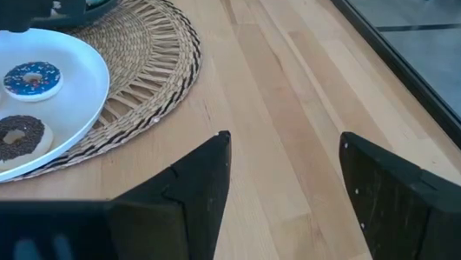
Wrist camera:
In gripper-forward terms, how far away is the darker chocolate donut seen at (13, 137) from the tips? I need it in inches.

Approximately 4.7 inches

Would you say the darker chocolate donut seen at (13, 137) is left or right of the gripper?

Left

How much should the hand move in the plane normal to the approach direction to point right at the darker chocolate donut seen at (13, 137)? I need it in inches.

Left 8.8 inches, down 2.3 inches

